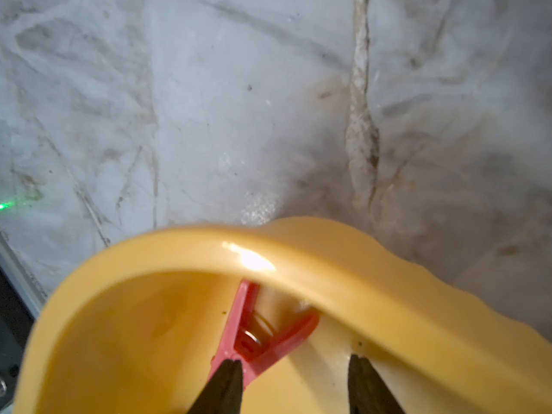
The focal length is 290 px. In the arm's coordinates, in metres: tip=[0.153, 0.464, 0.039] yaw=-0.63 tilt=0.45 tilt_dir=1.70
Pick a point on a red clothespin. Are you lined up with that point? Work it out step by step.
Red clothespin: pixel (240, 346)
Where the gripper would land: (311, 346)
Error right in the picture ≈ -0.023 m
Error up in the picture ≈ 0.002 m
Picture right, in the arm's axes = (cos(yaw), sin(yaw)) = (cos(-0.63), sin(-0.63)) = (0.808, -0.589)
Picture up, in the arm's axes = (-sin(yaw), cos(yaw)) = (0.589, 0.808)
Move = error right × picture right + error up × picture up = -0.023 × (0.808, -0.589) + 0.002 × (0.589, 0.808) = (-0.017, 0.015) m
New position = tip + move = (0.153, 0.464) + (-0.017, 0.015) = (0.136, 0.479) m
Length of the move = √((-0.017)² + 0.015²) = 0.023 m
Lined up (within 0.02 m)? 0.023 ≥ 0.02, so no
